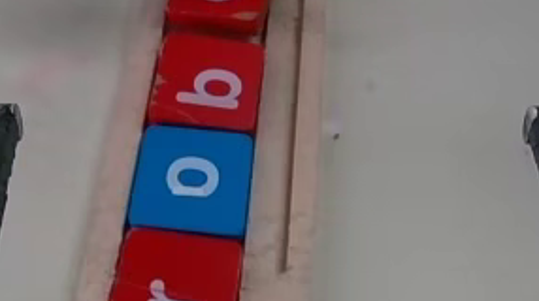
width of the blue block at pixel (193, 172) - 3.0 cm
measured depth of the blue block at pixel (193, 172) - 20.1 cm
